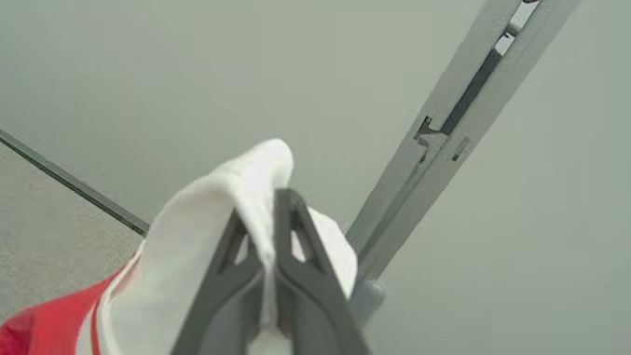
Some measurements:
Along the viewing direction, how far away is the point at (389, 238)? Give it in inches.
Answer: The point at (389, 238) sits about 27.7 in away.
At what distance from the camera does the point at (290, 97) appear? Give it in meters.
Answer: Maybe 0.663 m.
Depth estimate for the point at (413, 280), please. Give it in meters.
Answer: It's about 0.712 m away.
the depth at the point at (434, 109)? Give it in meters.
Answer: Its depth is about 0.621 m.
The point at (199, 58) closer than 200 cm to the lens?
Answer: yes
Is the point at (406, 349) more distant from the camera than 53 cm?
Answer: yes
